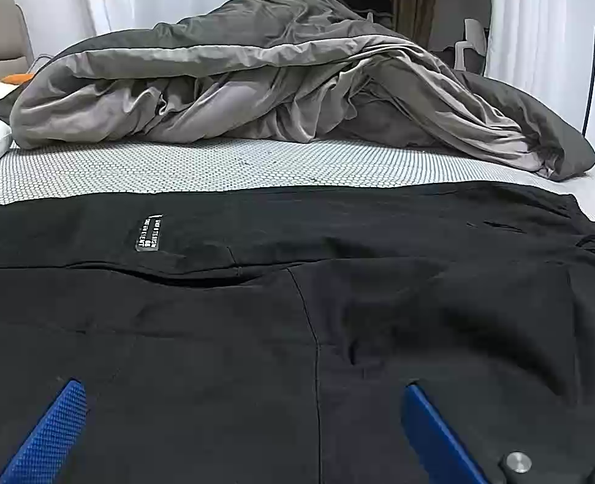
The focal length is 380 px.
Q: what is distance of point (98, 69) to the camera
Reply in plain English.
A: Approximately 25.5 inches.
Q: how far between point (222, 73) and point (193, 130)
Reply in plain English.
A: Close to 5.2 inches.
Q: By what amount is point (210, 97) deeper than point (503, 462)? Reply in plain English.
A: By about 25.0 inches.
Q: Please report the distance between the lens and point (94, 92). Reply in plain English.
A: Roughly 26.2 inches.
Q: Give me the range from the camera to point (0, 151). Reply in plain English.
A: It's 25.0 inches away.
